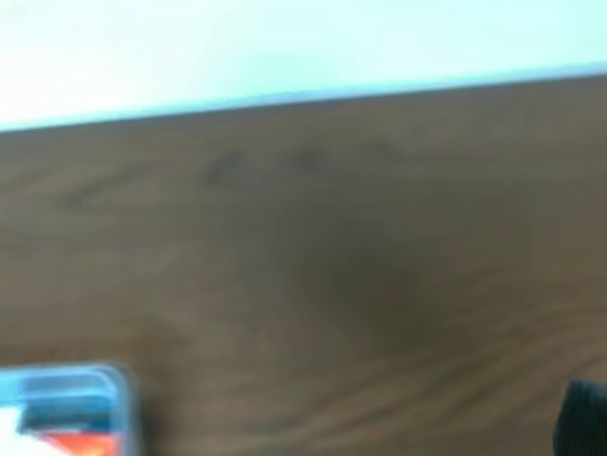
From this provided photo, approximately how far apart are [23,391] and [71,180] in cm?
24.6

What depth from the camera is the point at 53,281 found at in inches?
20.35

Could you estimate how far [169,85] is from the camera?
1.951ft

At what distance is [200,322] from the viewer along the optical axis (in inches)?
19.69

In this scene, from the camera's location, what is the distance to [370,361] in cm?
48.6

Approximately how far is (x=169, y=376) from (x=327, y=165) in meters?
0.253

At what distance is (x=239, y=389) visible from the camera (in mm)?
470

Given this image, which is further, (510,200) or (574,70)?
(574,70)

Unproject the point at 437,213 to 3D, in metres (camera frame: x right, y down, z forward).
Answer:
(0.122, -0.013, 0.568)

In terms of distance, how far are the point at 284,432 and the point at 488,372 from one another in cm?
16.4

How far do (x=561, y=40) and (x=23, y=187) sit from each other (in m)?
0.559

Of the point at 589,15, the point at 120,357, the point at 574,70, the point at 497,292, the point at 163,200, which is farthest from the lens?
the point at 574,70

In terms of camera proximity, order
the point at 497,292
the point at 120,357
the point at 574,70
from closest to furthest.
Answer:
the point at 120,357 → the point at 497,292 → the point at 574,70

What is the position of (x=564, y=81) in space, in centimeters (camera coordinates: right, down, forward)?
(28.1, -15.9, 67.1)

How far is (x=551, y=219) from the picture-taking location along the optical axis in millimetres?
568

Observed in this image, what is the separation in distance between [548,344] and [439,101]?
0.904 ft

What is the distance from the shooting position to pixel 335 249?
0.544m

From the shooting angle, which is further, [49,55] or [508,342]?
[49,55]

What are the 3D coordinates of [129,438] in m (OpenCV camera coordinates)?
(-0.112, 0.135, 0.387)

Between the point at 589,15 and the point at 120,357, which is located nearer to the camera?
the point at 120,357

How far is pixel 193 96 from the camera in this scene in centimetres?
61.2

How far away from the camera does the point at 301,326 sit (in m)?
0.502

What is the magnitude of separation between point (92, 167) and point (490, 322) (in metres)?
0.395
